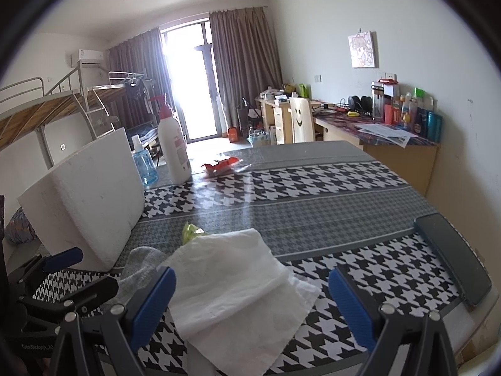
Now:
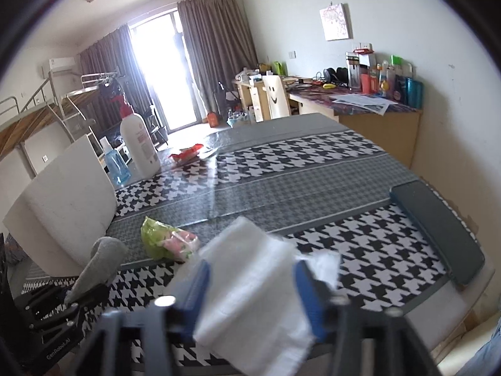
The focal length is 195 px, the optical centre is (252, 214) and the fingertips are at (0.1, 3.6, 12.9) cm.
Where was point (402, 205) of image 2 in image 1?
[424, 234]
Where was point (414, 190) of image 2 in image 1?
[435, 222]
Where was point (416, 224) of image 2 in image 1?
[436, 251]
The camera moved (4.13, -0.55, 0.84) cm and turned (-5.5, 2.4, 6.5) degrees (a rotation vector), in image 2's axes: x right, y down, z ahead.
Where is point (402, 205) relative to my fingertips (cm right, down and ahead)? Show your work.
In image 1: (424, 234)
Lens distortion: too large to triangulate
Estimated depth: about 17.9 cm
Right of the camera: about 17.8 cm
Down from the camera: about -1.1 cm
From the fingertips = (right, down, depth) - fingertips = (17.8, -1.1, 17.9) - (0.1, 3.6, 12.9) = (17.7, -4.7, 5.0) cm
Would the fingertips close on that exact spot? no
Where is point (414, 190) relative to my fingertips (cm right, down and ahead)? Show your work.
In image 1: (435, 222)
Lens distortion: too large to triangulate
Estimated depth: about 18.5 cm
Right of the camera: about 21.2 cm
Down from the camera: about -3.1 cm
From the fingertips = (right, down, depth) - fingertips = (21.2, -3.1, 18.5) - (0.1, 3.6, 12.9) = (21.1, -6.7, 5.6) cm
Would the fingertips close on that exact spot? no
